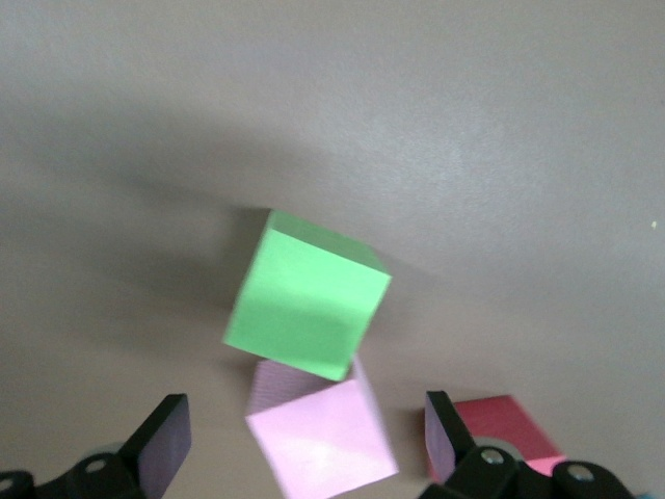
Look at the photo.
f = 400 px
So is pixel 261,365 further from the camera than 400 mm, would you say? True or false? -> false
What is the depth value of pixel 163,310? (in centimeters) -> 24.2
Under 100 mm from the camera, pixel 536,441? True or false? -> false
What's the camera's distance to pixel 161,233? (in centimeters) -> 23.1
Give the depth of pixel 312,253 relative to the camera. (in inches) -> 7.2
